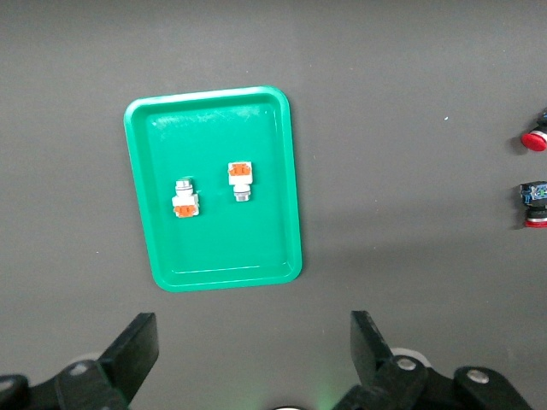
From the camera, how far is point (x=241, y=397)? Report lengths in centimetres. Somewhere near 67.2 cm.
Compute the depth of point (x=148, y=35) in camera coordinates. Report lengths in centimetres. The depth is 52.1 cm.
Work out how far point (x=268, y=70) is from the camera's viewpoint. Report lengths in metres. I'd say 0.532 m.
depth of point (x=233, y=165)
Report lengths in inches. About 21.3 in.
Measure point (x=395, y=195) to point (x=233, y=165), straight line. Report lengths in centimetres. The distance is about 28.3 cm.
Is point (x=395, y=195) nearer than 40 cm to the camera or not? nope
